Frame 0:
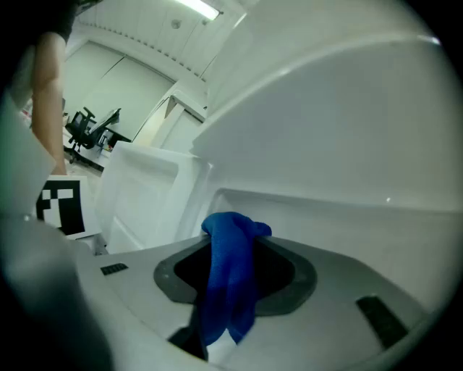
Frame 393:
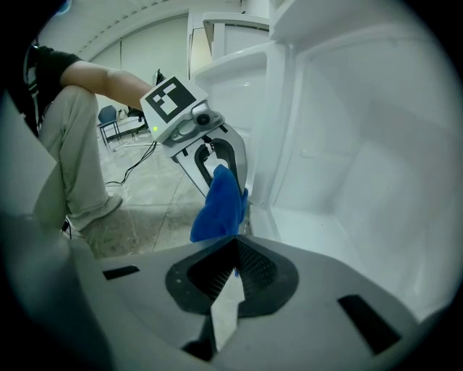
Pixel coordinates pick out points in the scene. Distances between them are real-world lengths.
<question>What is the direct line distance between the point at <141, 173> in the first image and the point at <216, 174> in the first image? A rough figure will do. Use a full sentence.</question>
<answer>distance from the point at <141, 173> in the first image to the point at <216, 174> in the first image is roughly 172 mm</answer>
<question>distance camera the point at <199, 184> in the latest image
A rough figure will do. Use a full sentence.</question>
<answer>The distance from the camera to the point at <199, 184> in the latest image is 153 mm.</answer>
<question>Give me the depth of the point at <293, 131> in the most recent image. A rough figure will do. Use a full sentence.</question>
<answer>The point at <293, 131> in the most recent image is at a depth of 149 mm.</answer>
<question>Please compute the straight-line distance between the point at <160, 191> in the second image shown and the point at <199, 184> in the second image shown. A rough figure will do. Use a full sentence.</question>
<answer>A straight line from the point at <160, 191> in the second image shown to the point at <199, 184> in the second image shown would be 360 mm long.</answer>
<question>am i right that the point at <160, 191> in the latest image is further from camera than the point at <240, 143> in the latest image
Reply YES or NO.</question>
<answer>YES</answer>
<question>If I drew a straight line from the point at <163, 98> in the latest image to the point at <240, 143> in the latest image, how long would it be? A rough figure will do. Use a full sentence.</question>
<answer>The actual distance between the point at <163, 98> in the latest image and the point at <240, 143> in the latest image is close to 125 mm.</answer>
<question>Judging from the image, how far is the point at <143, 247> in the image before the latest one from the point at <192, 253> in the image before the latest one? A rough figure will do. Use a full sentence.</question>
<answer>Measured point to point, the point at <143, 247> in the image before the latest one and the point at <192, 253> in the image before the latest one are 163 mm apart.</answer>
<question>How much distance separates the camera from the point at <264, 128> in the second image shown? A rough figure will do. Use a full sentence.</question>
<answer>From the lens, the point at <264, 128> in the second image shown is about 179 mm away.</answer>
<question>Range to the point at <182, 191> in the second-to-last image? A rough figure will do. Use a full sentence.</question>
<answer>The distance from the camera to the point at <182, 191> in the second-to-last image is 129 mm.</answer>
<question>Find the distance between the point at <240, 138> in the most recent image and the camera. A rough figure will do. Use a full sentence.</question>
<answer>The point at <240, 138> in the most recent image is at a depth of 158 mm.</answer>
